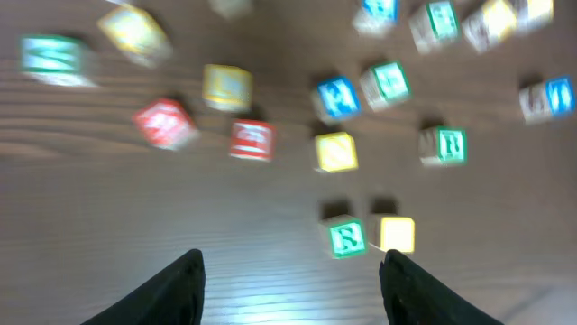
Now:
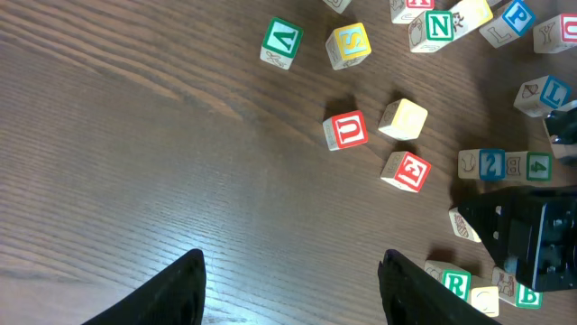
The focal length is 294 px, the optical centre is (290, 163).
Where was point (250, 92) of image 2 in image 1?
[55, 124]
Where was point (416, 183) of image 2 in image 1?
[260, 149]
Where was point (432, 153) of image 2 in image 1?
[283, 110]
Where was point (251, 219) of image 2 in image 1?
[109, 254]
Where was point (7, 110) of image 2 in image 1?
out of view
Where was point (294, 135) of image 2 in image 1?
[122, 150]
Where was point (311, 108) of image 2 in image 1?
[130, 115]
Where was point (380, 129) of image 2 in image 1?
[211, 107]
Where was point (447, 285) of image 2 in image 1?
[338, 241]
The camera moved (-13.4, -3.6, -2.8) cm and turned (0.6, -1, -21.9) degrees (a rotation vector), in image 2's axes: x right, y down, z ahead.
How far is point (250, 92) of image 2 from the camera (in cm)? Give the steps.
Same point in image 1: (55, 124)
Lens distortion: small
Corrected for the turn = (55, 124) rotated by (-0.6, 1, 21.9) degrees = (94, 45)
Disparity in x = 94 - 250 = -156 px
Pixels from centre = 94 - 290 = -196 px
Depth = (focal length * move right - pixels from centre * move ahead) / disparity = (294 * (-13.4) - (-196) * (-2.8)) / (-156) = (-3939.6 - 548.8) / (-156) = -4488.4 / (-156) = 28.8 cm
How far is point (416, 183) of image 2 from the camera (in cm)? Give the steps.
Same point in image 1: (260, 149)
Lens distortion: small
Corrected for the turn = (260, 149) rotated by (-0.6, 1, 21.9) degrees = (272, 143)
Disparity in x = 272 - 416 = -144 px
Pixels from centre = 272 - 290 = -18 px
Depth = (focal length * move right - pixels from centre * move ahead) / disparity = (294 * (-13.4) - (-18) * (-2.8)) / (-144) = (-3939.6 - 50.4) / (-144) = -3990 / (-144) = 27.7 cm
